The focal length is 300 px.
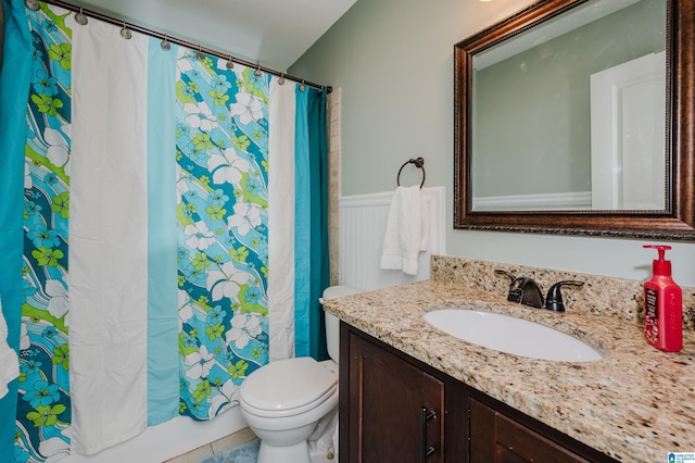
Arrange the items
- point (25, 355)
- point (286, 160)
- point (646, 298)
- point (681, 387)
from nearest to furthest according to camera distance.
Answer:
point (681, 387) < point (646, 298) < point (25, 355) < point (286, 160)

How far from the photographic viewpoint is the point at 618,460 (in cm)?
39

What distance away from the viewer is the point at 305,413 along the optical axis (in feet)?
4.00

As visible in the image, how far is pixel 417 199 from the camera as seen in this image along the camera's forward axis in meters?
1.29

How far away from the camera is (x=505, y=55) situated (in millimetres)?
1057

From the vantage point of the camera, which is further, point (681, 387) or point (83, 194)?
point (83, 194)

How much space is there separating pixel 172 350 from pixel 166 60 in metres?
1.41

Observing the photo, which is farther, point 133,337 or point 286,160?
point 286,160

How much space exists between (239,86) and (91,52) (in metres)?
0.62

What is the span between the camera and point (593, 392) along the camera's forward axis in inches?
18.6

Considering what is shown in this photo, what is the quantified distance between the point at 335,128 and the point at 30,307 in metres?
1.70

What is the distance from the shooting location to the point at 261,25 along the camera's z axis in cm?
186

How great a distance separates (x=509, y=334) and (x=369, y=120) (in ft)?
4.05

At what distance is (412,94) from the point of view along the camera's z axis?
1.38 m

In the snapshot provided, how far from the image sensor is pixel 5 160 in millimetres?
1109

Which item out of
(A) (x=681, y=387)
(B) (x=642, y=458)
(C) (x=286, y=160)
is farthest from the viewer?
(C) (x=286, y=160)

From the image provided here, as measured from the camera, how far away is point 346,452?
914 mm

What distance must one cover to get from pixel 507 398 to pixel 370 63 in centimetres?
164

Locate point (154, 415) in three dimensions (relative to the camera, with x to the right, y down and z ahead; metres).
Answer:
(-0.94, 0.90, 1.46)

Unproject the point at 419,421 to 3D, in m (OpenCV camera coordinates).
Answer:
(0.16, 0.43, 0.68)

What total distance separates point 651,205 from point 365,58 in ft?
4.71

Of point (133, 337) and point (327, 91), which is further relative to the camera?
point (327, 91)

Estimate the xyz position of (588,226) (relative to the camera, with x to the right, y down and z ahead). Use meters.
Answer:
(0.69, -0.01, 0.86)
